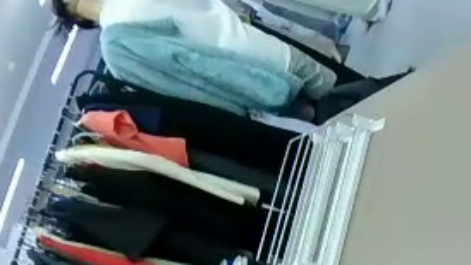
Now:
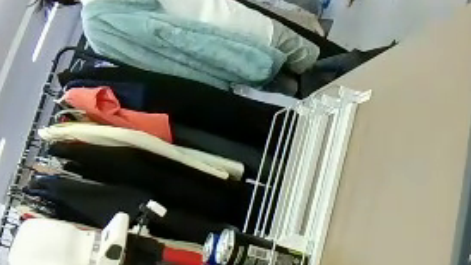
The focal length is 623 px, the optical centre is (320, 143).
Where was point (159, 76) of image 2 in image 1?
[175, 100]
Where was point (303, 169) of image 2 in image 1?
[317, 196]
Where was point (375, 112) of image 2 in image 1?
[390, 141]
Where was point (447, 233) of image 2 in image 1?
[458, 263]
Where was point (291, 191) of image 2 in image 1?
[304, 218]
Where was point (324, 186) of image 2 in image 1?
[338, 214]
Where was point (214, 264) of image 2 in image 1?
out of view
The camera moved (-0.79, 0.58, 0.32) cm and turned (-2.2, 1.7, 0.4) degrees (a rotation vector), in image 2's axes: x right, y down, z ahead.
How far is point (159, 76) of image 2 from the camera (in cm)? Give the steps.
In image 1: (175, 100)
Lens distortion: too large to triangulate
Depth ≈ 173.9 cm
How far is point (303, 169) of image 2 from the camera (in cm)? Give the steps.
In image 1: (317, 196)
Lens distortion: small
Corrected for the turn = (317, 196) rotated by (2.2, -1.7, -0.4) degrees = (299, 172)
Parallax in x = 299 - 303 = -4 px, too small to triangulate
Depth ≈ 120.7 cm
